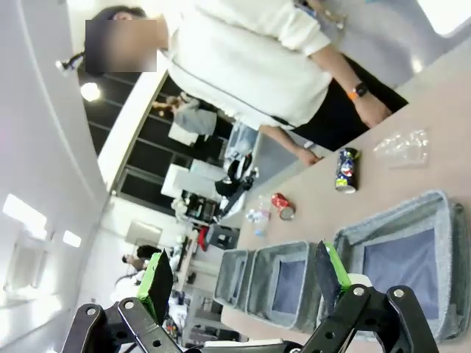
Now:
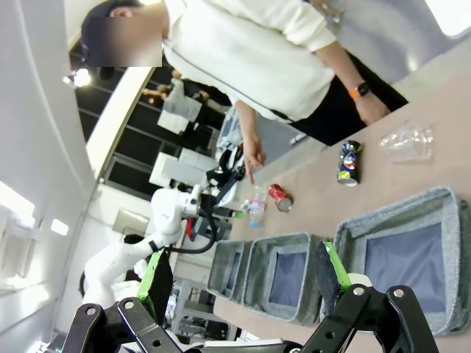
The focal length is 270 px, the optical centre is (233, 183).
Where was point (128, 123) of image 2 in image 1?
[139, 136]
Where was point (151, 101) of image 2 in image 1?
[161, 113]
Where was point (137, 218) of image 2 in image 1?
[149, 229]
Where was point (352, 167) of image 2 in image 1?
[350, 174]
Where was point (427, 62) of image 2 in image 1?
[431, 63]
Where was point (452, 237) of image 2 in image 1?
[445, 242]
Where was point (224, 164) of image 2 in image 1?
[232, 174]
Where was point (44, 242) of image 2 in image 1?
[56, 253]
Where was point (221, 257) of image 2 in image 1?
[228, 266]
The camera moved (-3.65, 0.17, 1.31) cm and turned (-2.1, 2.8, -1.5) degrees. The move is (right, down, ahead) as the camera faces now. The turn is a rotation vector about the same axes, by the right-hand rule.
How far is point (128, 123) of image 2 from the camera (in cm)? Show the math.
Match in image 1: (139, 136)
Lens distortion: too large to triangulate
Estimated depth ≈ 572.2 cm
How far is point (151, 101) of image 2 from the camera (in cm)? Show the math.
Match in image 1: (161, 113)
Lens distortion: too large to triangulate
Estimated depth ≈ 588.8 cm
